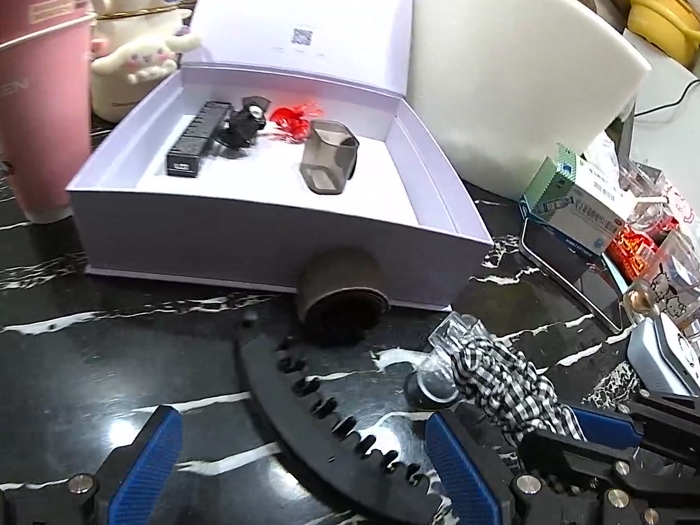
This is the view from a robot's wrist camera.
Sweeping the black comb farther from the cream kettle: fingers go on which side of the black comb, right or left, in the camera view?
left
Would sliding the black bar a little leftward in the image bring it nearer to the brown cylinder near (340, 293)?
no
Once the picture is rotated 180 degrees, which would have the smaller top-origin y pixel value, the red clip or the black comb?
the black comb
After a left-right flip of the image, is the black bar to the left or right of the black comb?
right
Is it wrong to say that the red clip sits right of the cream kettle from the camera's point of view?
no
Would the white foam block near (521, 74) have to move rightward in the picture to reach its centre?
no
